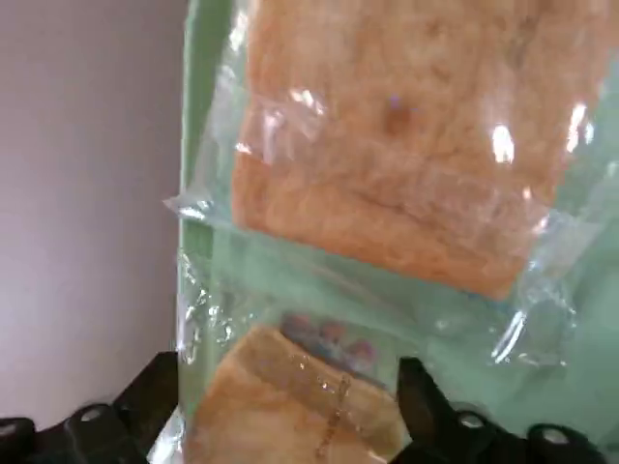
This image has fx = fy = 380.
**Question:** the depth at point column 407, row 403?
**Answer:** 0.125 metres

**Question:** the depth at point column 316, row 230?
**Answer:** 0.136 metres

**Question:** the depth at point column 211, row 205?
**Answer:** 0.158 metres

**Question:** the depth at point column 155, row 413?
**Answer:** 0.120 metres

**Question:** the depth at point column 341, row 237?
**Answer:** 0.134 metres

